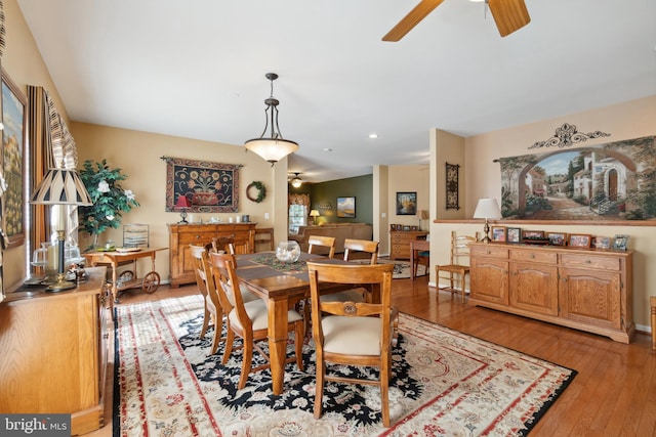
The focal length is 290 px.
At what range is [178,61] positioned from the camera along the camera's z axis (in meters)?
2.68

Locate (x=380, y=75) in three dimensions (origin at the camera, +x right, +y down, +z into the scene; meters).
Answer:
(0.53, -1.45, 2.94)

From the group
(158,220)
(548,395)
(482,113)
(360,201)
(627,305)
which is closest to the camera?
(548,395)

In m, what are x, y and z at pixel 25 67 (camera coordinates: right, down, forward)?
(-2.27, -1.14, 2.19)

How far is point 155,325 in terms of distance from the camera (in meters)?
3.12

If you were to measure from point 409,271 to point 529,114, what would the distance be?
3495 millimetres

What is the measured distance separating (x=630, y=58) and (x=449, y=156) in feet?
7.90

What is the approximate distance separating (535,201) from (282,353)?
430cm

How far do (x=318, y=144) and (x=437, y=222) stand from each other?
9.13 feet

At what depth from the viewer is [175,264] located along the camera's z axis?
4.68m

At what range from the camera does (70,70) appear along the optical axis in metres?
2.85

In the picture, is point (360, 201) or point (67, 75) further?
point (360, 201)

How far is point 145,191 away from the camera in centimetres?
487

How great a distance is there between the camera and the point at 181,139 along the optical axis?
5.18m

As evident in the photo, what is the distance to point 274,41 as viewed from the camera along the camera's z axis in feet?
7.79

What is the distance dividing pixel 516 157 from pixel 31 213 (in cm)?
582

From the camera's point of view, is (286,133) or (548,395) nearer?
(548,395)

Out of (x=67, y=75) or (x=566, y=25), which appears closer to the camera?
(x=566, y=25)

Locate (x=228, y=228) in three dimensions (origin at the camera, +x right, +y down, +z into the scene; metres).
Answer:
(-1.76, 0.18, 5.12)

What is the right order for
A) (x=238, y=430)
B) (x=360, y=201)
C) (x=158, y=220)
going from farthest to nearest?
(x=360, y=201) > (x=158, y=220) > (x=238, y=430)

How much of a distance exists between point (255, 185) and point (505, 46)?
4676mm

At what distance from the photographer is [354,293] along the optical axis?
291 cm

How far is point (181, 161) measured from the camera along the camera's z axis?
16.9ft
